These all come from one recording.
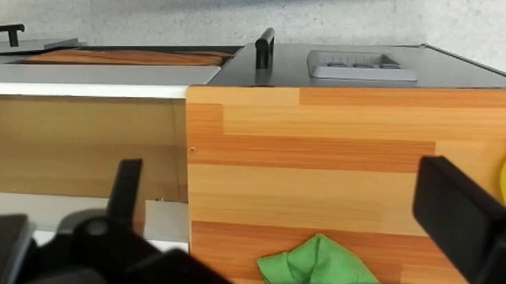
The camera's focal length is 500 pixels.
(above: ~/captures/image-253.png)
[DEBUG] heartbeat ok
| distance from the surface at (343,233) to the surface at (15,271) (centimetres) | 41.4 |
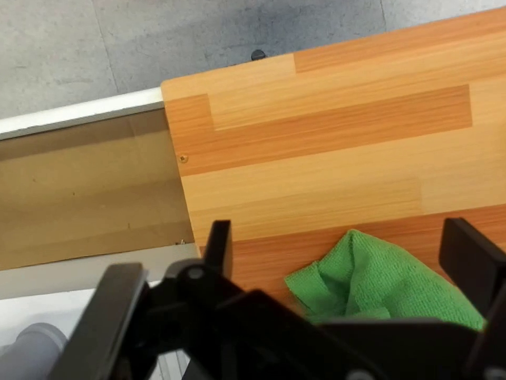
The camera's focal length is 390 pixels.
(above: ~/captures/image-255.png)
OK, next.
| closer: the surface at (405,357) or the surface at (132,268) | surface at (405,357) |
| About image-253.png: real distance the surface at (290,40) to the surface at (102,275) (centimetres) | 98.4 |
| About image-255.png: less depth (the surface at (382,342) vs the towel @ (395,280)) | surface at (382,342) |
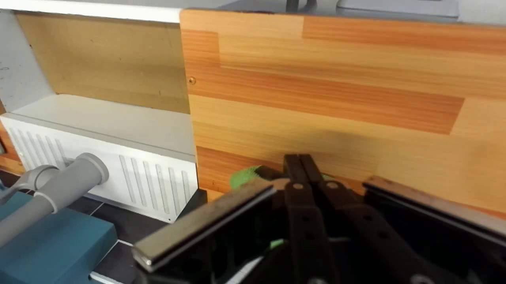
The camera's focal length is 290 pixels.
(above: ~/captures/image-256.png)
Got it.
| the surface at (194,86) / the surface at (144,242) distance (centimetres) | 20.2 |
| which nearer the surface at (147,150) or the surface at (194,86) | surface at (194,86) |
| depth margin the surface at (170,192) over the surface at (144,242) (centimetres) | 27.2 |
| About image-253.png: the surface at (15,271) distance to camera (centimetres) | 9.5 |
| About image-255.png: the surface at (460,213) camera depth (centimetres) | 27.7 |
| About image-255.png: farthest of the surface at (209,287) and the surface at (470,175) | surface at (470,175) |
